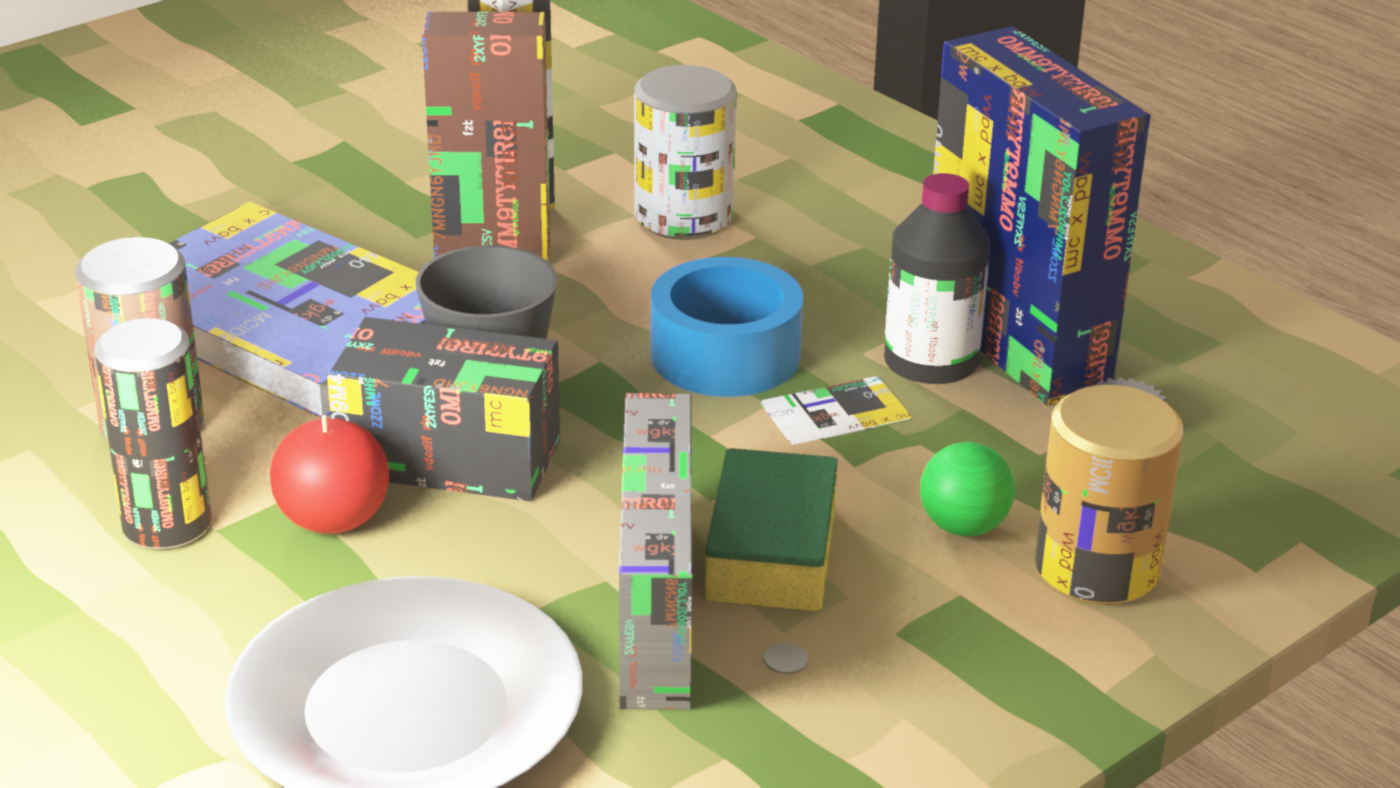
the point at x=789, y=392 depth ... 1.51 m
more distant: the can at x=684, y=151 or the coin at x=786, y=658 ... The can
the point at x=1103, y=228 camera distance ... 1.44 m
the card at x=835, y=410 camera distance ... 1.49 m
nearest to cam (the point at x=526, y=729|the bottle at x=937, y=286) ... The point at x=526, y=729
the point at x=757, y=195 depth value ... 1.74 m
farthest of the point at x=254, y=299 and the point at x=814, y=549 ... The point at x=254, y=299
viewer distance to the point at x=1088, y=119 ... 1.40 m
